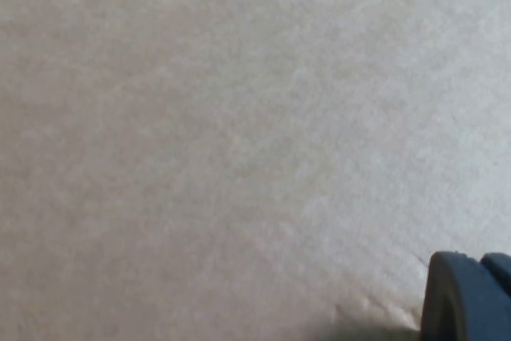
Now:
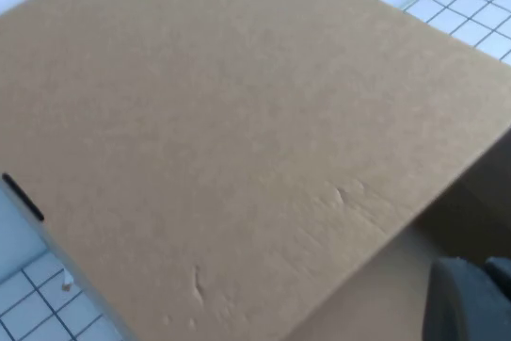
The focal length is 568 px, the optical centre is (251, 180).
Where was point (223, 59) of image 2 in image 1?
out of view
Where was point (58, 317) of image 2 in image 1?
out of view
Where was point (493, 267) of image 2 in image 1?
on the gripper
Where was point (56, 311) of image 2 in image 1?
out of view
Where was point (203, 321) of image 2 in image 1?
out of view
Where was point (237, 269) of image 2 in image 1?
out of view
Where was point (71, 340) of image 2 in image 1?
out of view
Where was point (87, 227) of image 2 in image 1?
out of view
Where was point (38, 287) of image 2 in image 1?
out of view
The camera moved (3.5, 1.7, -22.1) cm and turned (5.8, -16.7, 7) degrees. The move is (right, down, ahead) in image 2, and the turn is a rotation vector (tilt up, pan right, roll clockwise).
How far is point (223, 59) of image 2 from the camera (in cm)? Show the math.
Same point in image 1: out of view, so can't triangulate
Depth by eye ~ 43.0 cm
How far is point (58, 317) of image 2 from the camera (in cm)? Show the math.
Same point in image 1: out of view, so can't triangulate
Depth by eye ~ 59.6 cm
